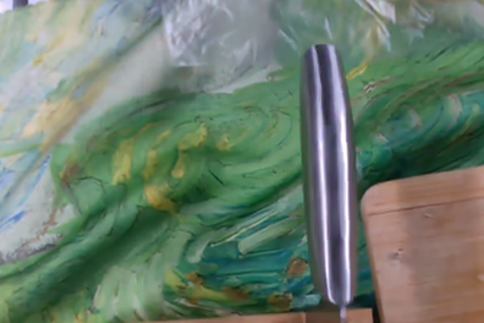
Is the handle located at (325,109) more than 1 cm wide?
Yes.
Move the handle, not the camera: which way, horizontally, gets it centred in the image?
left
